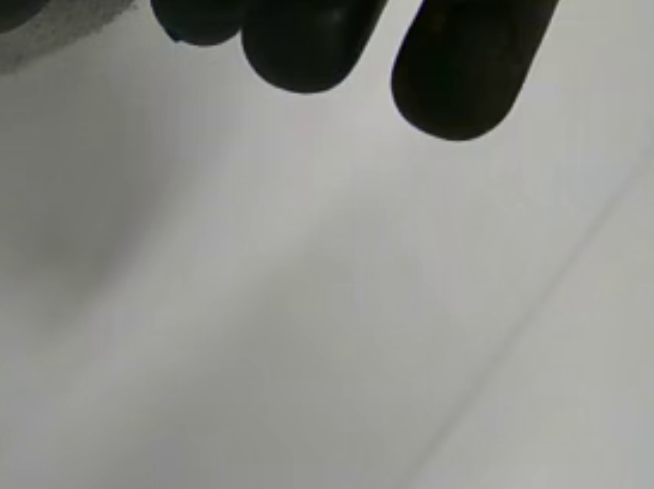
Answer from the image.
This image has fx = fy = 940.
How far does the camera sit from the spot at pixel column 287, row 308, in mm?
272
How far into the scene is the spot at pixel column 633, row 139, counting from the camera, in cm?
41.9
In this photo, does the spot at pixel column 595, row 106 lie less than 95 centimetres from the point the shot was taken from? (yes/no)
yes
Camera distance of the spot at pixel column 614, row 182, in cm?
40.4
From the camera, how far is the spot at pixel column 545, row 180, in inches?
14.6
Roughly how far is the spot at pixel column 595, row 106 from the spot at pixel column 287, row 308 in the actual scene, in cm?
19.2
